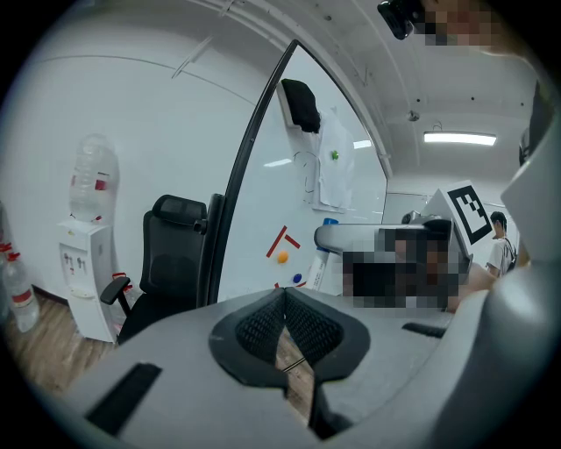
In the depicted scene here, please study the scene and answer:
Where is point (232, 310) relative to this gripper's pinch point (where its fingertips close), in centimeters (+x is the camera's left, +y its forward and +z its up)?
(3.7, -4.2, 0.1)

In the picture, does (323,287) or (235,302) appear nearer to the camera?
(235,302)

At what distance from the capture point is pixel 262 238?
10.65 inches

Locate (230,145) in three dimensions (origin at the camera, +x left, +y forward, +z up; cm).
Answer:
(37.8, 88.0, 58.7)

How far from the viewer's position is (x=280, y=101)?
0.236 meters

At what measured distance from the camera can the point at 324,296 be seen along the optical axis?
0.287 feet

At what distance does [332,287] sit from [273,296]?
20.81 inches

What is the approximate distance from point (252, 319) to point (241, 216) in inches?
7.49

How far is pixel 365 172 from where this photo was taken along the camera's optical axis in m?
0.572

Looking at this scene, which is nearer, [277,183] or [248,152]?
[248,152]

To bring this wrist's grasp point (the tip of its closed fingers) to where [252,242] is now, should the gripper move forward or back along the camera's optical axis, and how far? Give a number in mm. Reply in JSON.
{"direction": "forward", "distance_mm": 148}

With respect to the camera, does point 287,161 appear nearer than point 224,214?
No

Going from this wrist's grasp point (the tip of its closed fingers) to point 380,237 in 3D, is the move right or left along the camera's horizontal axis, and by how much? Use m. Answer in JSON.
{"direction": "right", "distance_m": 0.077}

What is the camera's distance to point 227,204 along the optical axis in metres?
0.213

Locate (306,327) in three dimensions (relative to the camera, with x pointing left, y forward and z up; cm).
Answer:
(-1.7, 7.7, -7.2)

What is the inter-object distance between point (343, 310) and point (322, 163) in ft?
1.194

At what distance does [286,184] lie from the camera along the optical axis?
0.940ft

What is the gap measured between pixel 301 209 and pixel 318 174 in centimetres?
11.0

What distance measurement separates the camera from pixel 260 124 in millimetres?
222

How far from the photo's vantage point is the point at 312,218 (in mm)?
358

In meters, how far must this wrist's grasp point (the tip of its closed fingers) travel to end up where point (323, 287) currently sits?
0.426

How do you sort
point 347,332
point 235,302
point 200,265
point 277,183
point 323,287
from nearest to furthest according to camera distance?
point 347,332, point 235,302, point 200,265, point 277,183, point 323,287

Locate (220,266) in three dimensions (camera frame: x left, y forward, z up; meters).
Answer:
(0.110, 0.222, -0.079)

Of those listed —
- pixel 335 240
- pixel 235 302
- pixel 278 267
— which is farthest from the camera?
pixel 278 267

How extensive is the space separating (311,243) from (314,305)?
11.99 inches

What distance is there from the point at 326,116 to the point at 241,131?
804 millimetres

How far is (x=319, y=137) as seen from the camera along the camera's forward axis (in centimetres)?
32.6
